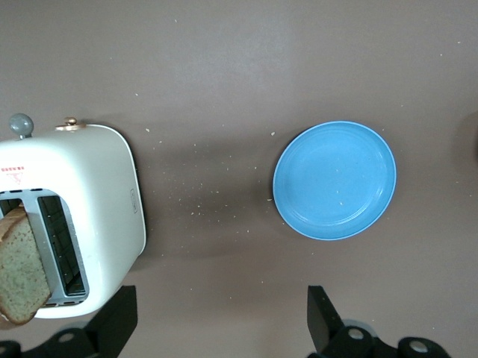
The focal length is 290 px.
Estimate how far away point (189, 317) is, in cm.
55.4
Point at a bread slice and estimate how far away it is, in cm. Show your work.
Position in the image: (25, 292)
Edges: (25, 212), (25, 323)
Size in pixels = 323 - 212 = 111 px
Physical size ~ 11.7 cm
Distance = focal length * physical size / size in pixels = 290 * 11.7 / 111 = 30.6 cm
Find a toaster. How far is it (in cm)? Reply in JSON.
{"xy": [70, 174], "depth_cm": 31.2}
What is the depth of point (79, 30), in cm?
41.3
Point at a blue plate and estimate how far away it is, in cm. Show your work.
Position in the image: (336, 173)
Edges: (289, 225), (379, 136)
Size in pixels = sqrt((379 - 289)**2 + (225 - 136)**2) = 127 px
Physical size ~ 19.9 cm
Distance = focal length * physical size / size in pixels = 290 * 19.9 / 127 = 45.4 cm
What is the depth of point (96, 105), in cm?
44.2
